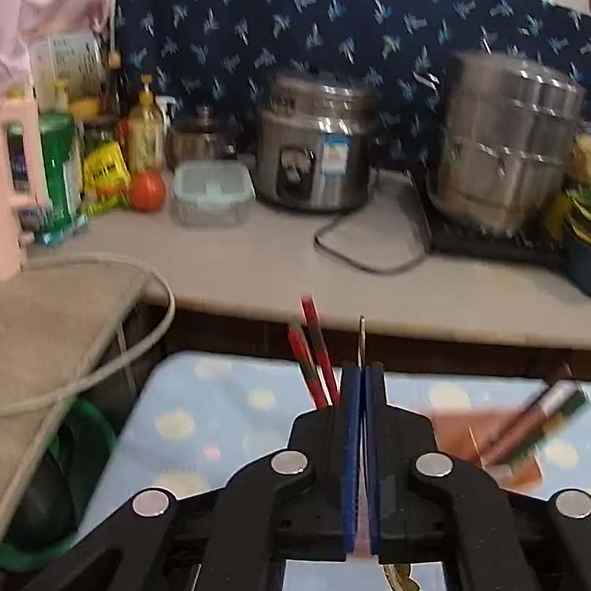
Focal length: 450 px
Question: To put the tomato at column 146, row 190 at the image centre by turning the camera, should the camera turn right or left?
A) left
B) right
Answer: A)

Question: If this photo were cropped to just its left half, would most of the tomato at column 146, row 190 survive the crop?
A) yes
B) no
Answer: A)

